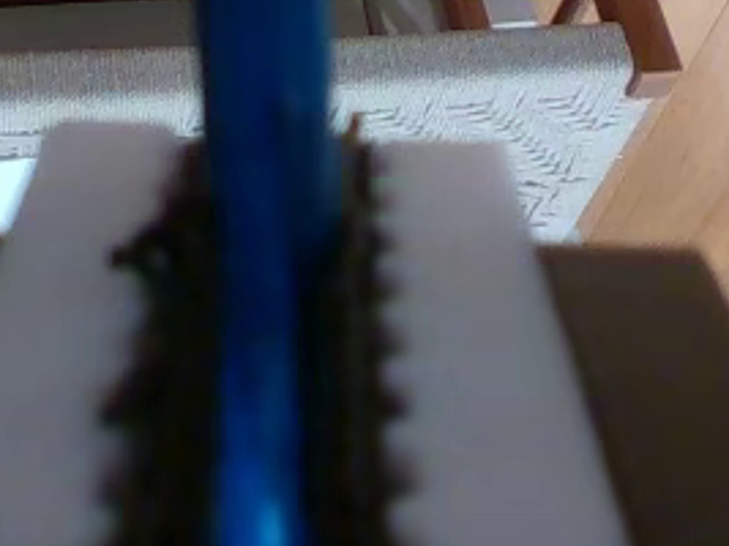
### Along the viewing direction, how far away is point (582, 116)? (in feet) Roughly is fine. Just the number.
5

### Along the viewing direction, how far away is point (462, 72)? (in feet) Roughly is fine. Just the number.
5

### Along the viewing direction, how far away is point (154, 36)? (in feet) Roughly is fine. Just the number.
6

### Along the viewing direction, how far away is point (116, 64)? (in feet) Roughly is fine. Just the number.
5

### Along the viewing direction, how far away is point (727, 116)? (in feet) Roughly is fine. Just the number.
8

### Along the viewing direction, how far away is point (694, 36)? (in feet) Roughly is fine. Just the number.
7

